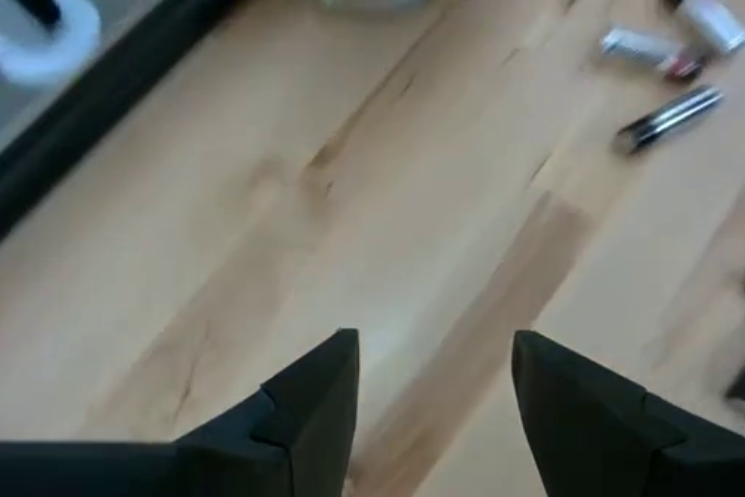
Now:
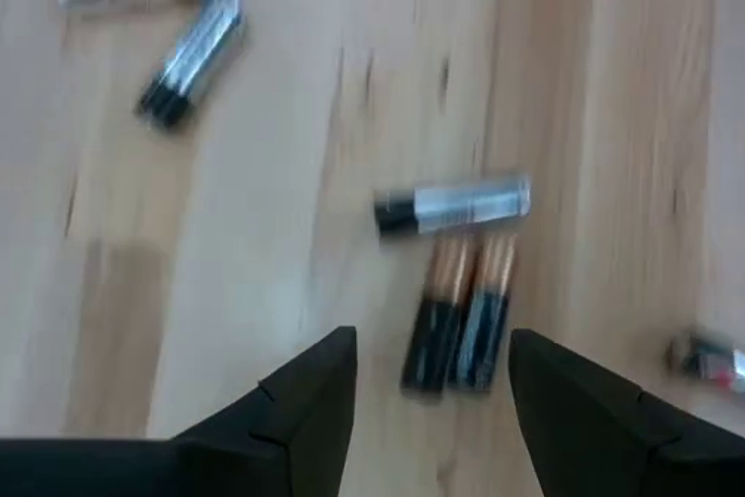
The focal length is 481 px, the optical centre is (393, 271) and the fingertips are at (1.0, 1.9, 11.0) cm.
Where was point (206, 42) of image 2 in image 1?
[687, 109]
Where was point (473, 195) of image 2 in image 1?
out of view
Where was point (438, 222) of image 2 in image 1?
out of view
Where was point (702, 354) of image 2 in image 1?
out of view
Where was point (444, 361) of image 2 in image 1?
out of view
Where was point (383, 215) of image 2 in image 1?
out of view
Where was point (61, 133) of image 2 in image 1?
[553, 121]
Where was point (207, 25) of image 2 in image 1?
[695, 100]
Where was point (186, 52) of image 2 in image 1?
[675, 110]
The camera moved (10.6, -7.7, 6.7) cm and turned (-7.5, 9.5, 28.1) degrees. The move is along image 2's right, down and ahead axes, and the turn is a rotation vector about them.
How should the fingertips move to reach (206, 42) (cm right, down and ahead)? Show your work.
Match in image 1: (687, 109)
Lens distortion: small
Corrected for the turn = (687, 109) rotated by (7.5, -9.5, -28.1) degrees = (483, -52)
Shift in x = 483 - 206 = 277 px
Pixels from centre = 483 - 393 = 90 px
Depth = (focal length * move right - pixels from centre * move ahead) / shift = (481 * 10.6 - 90 * 6.7) / 277 = (5098.6 - 603) / 277 = 4495.6 / 277 = 16.2 cm
Right of the camera = (x - centre x) * depth / focal length = (206 - 393) * 16.2 / 481 = -6.3 cm
Down from the camera = (y - centre y) * depth / focal length = (42 - 271) * 16.2 / 481 = -7.7 cm
From the fingertips = (right, down, depth) - fingertips = (-6.3, -7.7, 16.2) - (1.0, 1.9, 11.0) = (-7.3, -9.6, 5.2) cm
Between the fingers? no
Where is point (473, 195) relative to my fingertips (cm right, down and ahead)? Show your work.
Match in image 1: out of view, so can't triangulate
Estimated depth ~ 15.8 cm
Right of the camera = (x - centre x) * depth / focal length = (473 - 393) * 15.8 / 481 = 2.6 cm
Down from the camera = (y - centre y) * depth / focal length = (195 - 271) * 15.8 / 481 = -2.5 cm
From the fingertips = (right, down, depth) - fingertips = (2.6, -2.5, 15.8) - (1.0, 1.9, 11.0) = (1.6, -4.4, 4.8) cm
Between the fingers? no
